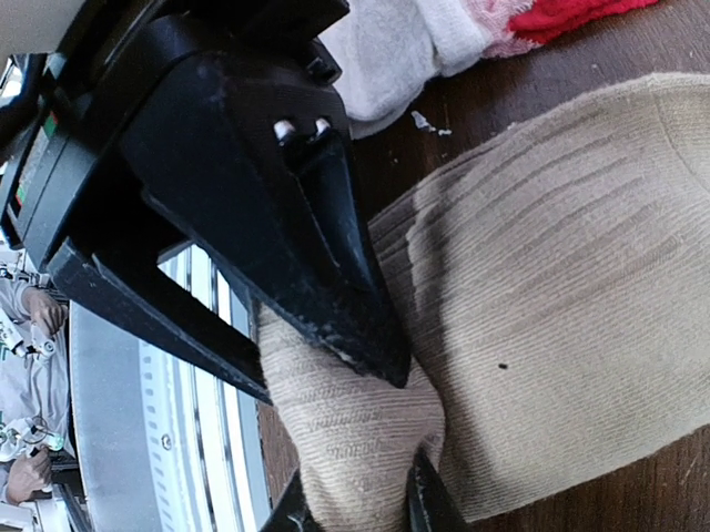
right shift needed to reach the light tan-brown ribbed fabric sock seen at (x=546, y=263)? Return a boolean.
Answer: True
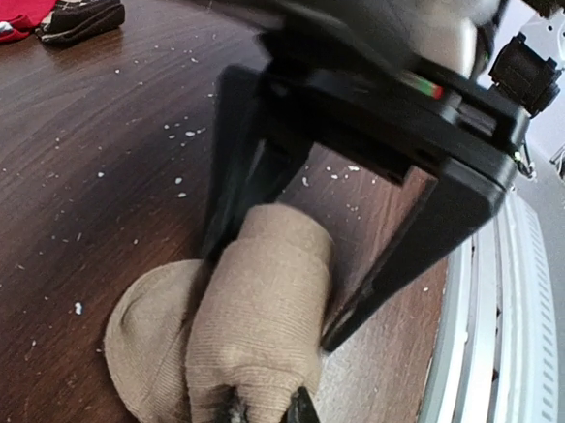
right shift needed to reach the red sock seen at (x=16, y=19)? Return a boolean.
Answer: False
